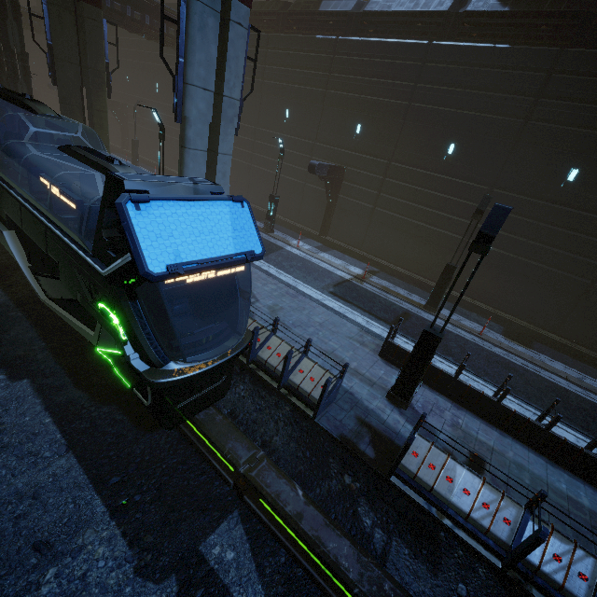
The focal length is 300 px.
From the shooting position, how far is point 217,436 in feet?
22.4

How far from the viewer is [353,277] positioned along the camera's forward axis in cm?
1650

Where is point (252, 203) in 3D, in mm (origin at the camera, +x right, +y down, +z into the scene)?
(-4099, -8405, 26500)

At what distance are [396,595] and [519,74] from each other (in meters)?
20.1

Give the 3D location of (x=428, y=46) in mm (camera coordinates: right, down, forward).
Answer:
(7009, -13591, 16078)

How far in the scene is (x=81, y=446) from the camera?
21.9 feet

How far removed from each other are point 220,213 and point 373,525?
23.3 ft

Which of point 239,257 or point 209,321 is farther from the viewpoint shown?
point 209,321

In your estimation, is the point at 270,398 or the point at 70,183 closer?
the point at 270,398

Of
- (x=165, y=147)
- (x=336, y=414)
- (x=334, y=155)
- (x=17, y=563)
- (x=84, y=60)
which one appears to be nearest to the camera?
(x=17, y=563)

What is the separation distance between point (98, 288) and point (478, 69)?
19.5m

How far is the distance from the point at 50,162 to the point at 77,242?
298 inches

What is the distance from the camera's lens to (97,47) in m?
15.0

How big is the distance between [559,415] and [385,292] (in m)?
8.95

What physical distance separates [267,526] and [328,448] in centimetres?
203

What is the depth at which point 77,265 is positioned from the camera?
578 centimetres

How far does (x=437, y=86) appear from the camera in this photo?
16.3 metres

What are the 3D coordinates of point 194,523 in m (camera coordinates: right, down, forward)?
(-2.05, 4.44, 5.89)

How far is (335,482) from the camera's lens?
6.81 metres

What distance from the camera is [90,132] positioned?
54.7 feet

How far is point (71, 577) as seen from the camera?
4.87 metres

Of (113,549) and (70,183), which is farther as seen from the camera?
(70,183)

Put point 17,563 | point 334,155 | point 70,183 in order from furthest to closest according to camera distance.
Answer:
point 334,155
point 70,183
point 17,563
